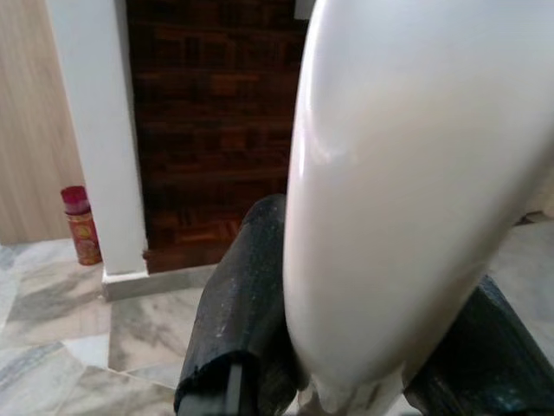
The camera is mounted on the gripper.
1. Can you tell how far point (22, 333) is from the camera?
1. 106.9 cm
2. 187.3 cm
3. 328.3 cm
1.
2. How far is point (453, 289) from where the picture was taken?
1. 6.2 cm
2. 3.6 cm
1.
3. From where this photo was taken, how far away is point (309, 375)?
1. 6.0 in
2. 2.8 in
2.
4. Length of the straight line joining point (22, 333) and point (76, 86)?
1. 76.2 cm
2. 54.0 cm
1.
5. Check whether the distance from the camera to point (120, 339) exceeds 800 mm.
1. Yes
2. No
1.
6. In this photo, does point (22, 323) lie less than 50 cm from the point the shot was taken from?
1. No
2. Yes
1.
